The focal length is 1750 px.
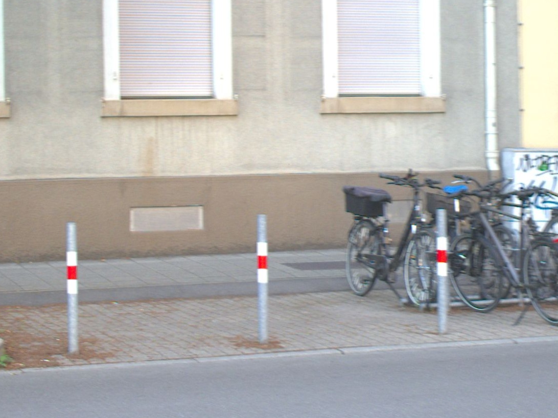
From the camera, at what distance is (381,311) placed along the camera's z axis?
15.3 meters

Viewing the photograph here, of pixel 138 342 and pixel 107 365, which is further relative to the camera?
pixel 138 342

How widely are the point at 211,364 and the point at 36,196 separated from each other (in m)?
6.95

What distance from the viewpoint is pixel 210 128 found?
1922cm

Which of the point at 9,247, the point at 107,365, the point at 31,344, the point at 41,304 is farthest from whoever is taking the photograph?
the point at 9,247

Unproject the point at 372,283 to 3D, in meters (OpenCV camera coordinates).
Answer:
(0.88, 0.70, 16.58)

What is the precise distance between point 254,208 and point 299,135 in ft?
3.24

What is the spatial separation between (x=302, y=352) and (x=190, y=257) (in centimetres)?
620

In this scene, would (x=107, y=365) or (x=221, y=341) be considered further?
(x=221, y=341)

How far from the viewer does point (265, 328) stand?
14.0 m

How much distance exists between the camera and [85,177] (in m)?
18.8

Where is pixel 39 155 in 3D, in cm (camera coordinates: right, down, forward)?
(-255, -57, 1867)

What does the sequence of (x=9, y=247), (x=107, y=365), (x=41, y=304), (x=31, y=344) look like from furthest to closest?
1. (x=9, y=247)
2. (x=41, y=304)
3. (x=31, y=344)
4. (x=107, y=365)

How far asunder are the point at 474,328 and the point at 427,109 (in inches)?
257

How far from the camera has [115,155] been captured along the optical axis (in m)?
18.9

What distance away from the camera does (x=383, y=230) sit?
16.4 meters

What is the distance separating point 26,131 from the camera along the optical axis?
18618 mm

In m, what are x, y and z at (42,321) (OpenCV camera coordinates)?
(-1.98, 0.94, 14.72)

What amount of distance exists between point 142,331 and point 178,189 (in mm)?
5264

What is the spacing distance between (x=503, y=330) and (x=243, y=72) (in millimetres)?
6479

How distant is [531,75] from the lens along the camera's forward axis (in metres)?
20.4

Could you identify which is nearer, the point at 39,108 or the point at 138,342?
the point at 138,342

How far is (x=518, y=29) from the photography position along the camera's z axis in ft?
66.8
